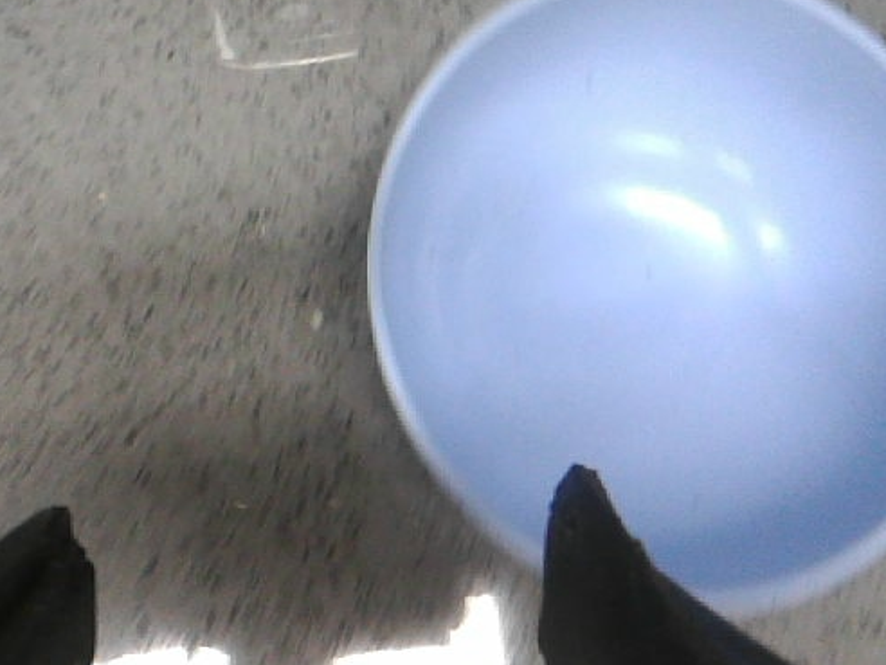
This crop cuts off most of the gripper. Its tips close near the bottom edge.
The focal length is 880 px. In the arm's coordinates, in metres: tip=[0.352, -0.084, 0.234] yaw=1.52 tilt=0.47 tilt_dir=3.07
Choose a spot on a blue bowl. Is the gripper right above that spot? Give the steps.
Blue bowl: at (645, 220)
Spot straight below the gripper: (319, 564)
Error right in the picture ≈ 0.081 m
Error up in the picture ≈ 0.091 m
Picture right, in the arm's axes = (cos(yaw), sin(yaw)) = (cos(1.52), sin(1.52)) = (0.051, 0.999)
Picture up, in the arm's axes = (-sin(yaw), cos(yaw)) = (-0.999, 0.051)
Move = error right × picture right + error up × picture up = 0.081 × (0.051, 0.999) + 0.091 × (-0.999, 0.051) = (-0.087, 0.086) m
New position = tip + move = (0.352, -0.084) + (-0.087, 0.086) = (0.265, 0.002) m
Distance to move = √((-0.087)² + 0.086²) = 0.122 m
Lined up (within 0.02 m)? 0.122 ≥ 0.02, so no
